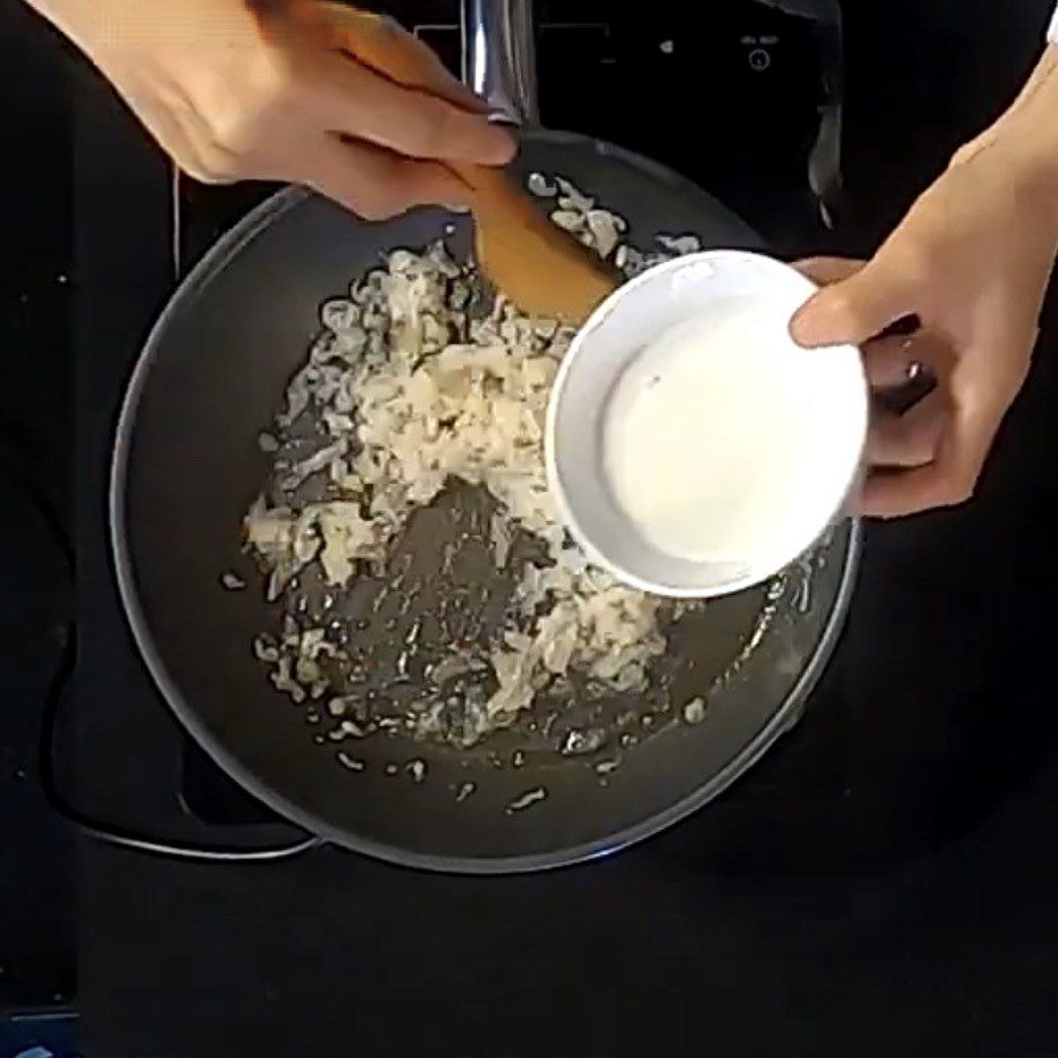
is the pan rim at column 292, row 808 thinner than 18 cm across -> no
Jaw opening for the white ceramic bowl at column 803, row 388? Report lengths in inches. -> 4.1 in, roughly.
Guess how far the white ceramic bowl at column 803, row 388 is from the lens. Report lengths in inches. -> Close to 39.1 in.
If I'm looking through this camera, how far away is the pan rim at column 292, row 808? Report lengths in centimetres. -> I'd estimate 106.7 cm.
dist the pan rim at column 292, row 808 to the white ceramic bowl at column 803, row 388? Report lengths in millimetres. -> The distance is about 238 mm.
